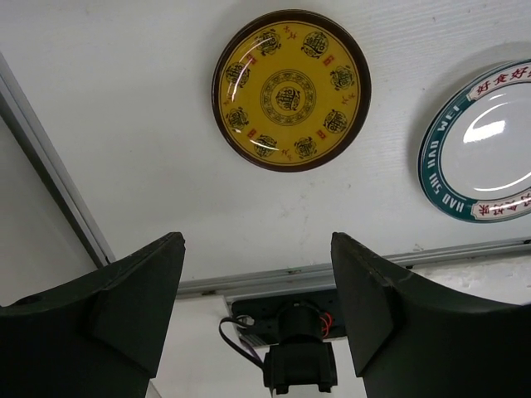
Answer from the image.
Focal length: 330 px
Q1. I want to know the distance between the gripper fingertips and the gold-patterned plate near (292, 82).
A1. 213 millimeters

